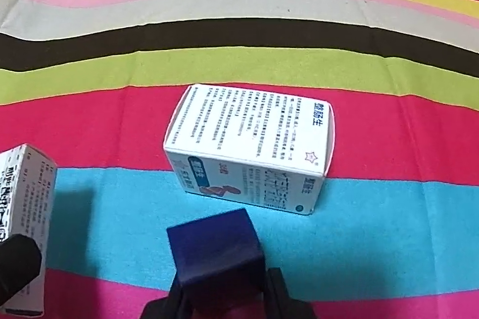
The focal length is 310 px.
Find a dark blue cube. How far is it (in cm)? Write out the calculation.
Location: (218, 255)
Endpoints: (176, 274), (262, 252)
Size in the image = sqrt((262 - 176)^2 + (274 - 252)^2) = 89 px
Physical size ≈ 2.8 cm
Depth = focal length * physical size / size in the image = 310 * 2.8 / 89 = 9.8 cm
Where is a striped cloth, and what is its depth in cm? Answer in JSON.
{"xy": [462, 230], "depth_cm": 13.4}
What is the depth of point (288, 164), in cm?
11.3
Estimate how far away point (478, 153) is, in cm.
15.3
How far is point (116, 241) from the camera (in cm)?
14.9
